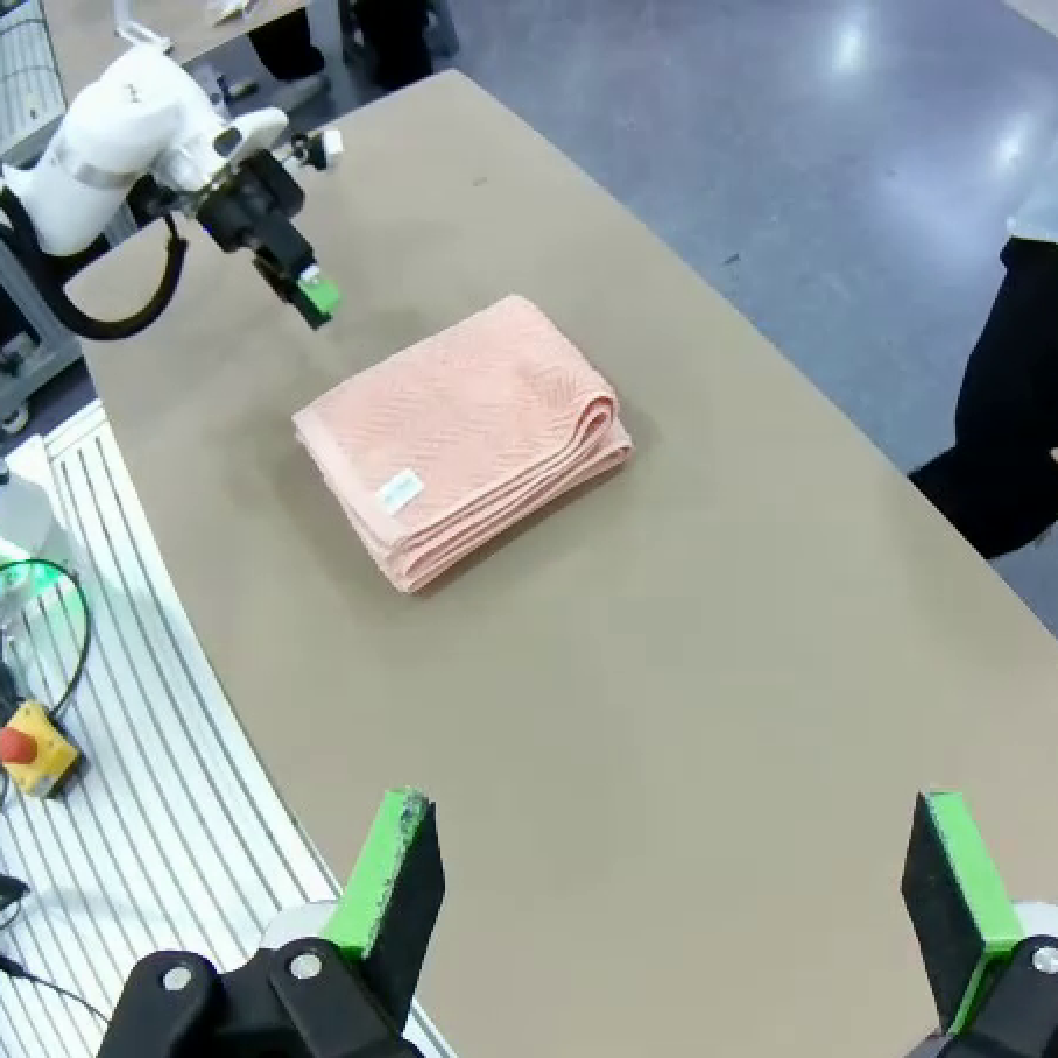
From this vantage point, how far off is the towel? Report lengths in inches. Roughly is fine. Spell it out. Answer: twenty-seven inches
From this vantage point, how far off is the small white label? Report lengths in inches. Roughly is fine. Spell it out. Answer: twenty-six inches
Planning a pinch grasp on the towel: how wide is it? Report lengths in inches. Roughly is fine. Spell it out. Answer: nine inches
